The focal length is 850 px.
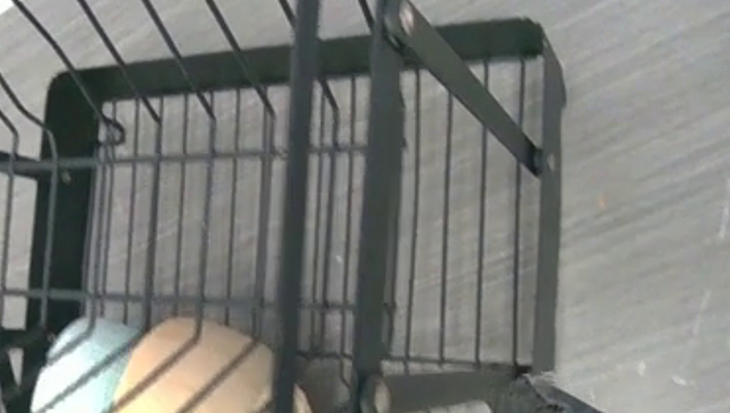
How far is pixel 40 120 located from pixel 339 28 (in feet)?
0.635

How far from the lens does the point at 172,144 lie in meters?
0.530

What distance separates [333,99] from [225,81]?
2.81 inches

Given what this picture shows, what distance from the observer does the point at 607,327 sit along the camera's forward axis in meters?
0.419

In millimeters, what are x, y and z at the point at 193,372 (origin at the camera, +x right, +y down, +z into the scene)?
(-80, 78, 388)

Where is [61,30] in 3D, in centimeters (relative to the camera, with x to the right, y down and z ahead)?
(-21.0, -12.2, 58.0)

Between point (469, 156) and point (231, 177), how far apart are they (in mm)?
143

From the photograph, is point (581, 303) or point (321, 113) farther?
point (321, 113)

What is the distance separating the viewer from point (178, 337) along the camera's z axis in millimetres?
397

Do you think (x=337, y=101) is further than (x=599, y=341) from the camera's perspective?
Yes

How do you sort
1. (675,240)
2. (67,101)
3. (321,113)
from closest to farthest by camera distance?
(675,240)
(321,113)
(67,101)

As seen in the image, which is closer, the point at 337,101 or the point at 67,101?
the point at 337,101

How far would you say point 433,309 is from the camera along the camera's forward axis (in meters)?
0.450

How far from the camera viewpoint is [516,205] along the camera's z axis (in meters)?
0.440

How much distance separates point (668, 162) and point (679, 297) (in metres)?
0.064

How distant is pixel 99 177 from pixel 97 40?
94 millimetres

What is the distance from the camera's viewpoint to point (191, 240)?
0.513 meters

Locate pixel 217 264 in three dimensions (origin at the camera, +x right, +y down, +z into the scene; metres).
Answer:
(-0.089, 0.035, 0.503)

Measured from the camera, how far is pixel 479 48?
1.453 ft

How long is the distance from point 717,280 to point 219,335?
0.231m

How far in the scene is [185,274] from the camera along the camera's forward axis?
0.510m

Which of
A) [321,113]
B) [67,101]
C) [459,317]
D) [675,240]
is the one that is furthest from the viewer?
[67,101]

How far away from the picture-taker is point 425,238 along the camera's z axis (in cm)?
45.8
